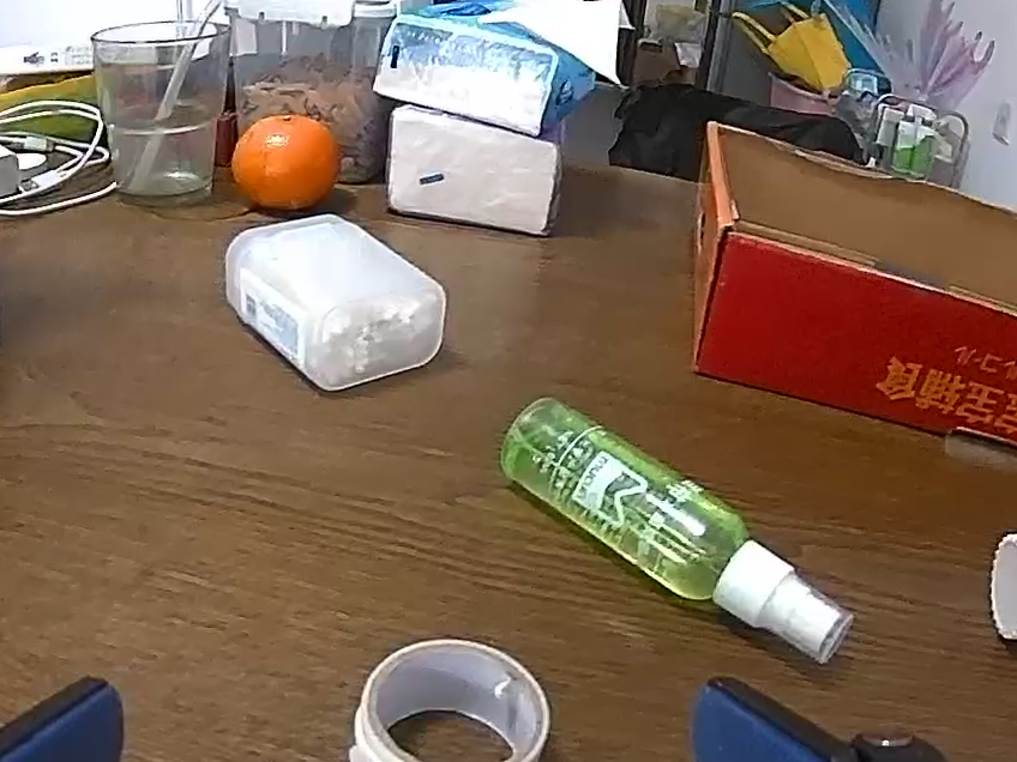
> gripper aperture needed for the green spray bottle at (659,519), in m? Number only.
0.032
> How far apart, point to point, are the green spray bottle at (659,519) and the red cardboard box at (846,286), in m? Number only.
0.164
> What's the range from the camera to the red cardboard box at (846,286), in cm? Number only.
34.8
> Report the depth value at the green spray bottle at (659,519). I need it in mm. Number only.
271
